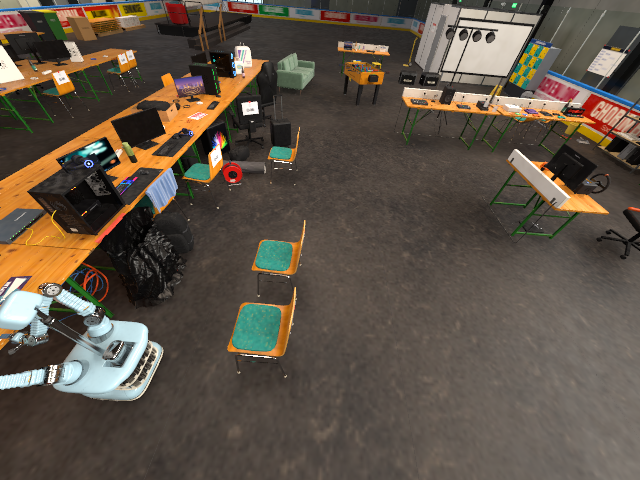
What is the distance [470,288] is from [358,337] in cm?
164.1

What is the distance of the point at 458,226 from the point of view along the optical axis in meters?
3.880

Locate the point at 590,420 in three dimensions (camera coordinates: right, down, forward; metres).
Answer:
(2.410, 1.608, 2.156)

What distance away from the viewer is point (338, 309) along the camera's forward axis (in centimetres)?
273.8

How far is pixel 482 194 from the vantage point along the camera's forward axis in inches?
180.00

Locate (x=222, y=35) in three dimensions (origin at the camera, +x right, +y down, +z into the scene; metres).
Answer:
(-5.658, -11.867, 14.039)

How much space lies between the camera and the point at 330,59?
40.081 ft

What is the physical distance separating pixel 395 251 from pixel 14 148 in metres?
7.221

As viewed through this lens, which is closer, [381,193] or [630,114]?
[381,193]

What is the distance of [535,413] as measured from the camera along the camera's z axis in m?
2.165

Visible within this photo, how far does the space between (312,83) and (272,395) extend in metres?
9.946

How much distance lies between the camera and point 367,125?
654.2cm

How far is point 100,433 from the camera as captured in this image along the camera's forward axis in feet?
6.163

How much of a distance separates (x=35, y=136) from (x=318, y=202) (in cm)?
605.8

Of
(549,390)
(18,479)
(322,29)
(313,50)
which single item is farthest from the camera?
(322,29)

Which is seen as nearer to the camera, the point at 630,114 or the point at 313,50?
the point at 630,114

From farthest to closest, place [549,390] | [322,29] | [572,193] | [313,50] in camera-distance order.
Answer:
[322,29] → [313,50] → [572,193] → [549,390]

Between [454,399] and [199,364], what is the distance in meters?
2.365

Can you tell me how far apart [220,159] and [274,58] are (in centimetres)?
1091.5

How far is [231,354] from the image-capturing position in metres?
2.335

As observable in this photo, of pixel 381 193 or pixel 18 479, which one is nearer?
pixel 18 479

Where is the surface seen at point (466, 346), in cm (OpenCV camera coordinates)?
(154.0, 111.9, 254.2)

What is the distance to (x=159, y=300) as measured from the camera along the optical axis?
2616 mm
